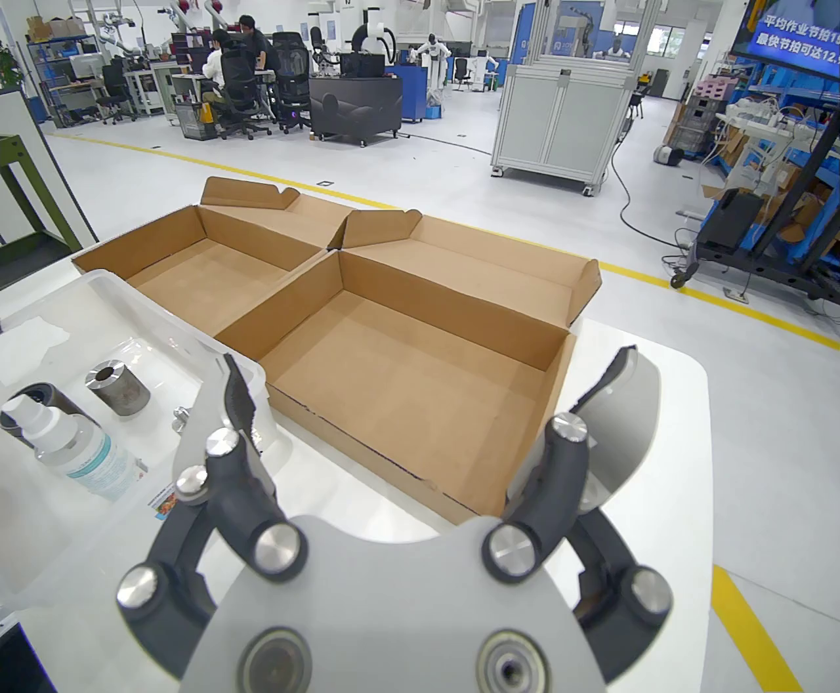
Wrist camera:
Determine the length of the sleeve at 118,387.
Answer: 6.3 centimetres or so.
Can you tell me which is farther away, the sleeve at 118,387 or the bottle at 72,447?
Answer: I'd go with the sleeve.
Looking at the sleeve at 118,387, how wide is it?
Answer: 3.8 centimetres
